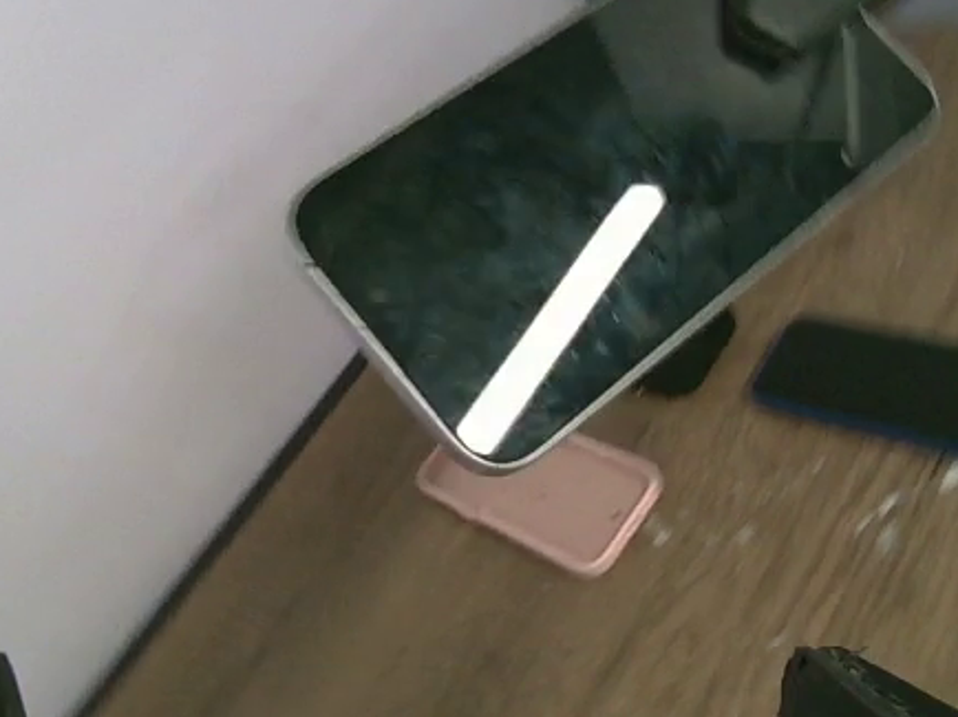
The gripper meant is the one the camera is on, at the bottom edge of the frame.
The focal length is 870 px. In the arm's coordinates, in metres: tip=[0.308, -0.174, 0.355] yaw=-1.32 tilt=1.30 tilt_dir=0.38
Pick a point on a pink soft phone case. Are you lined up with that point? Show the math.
Pink soft phone case: at (577, 504)
Where the gripper would land if it went straight down: below the image
Error right in the image: about -0.026 m
Error up in the image: about 0.290 m
Image right, in the arm's axes = (cos(yaw), sin(yaw)) = (cos(-1.32), sin(-1.32)) = (0.248, -0.969)
Image up, in the arm's axes = (-sin(yaw), cos(yaw)) = (0.969, 0.248)
Move = error right * image right + error up * image up = -0.026 * (0.248, -0.969) + 0.290 * (0.969, 0.248) = (0.275, 0.097) m
Target = tip + move = (0.308, -0.174) + (0.275, 0.097) = (0.583, -0.077) m
Distance to move = sqrt(0.275^2 + 0.097^2) = 0.292 m
Lined up (within 0.02 m)? 0.292 >= 0.02, so no
